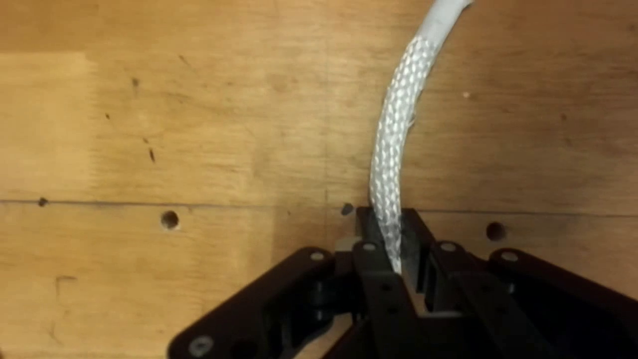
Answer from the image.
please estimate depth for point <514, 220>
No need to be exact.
The image puts point <514, 220> at a depth of 17 cm.

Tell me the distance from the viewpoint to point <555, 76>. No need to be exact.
The distance from the camera to point <555, 76> comes out to 17 cm.

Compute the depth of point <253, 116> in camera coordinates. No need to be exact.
Judging by eye, point <253, 116> is 18 cm from the camera.

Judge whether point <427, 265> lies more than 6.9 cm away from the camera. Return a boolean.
True

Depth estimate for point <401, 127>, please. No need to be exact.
The camera is separated from point <401, 127> by 16 cm.

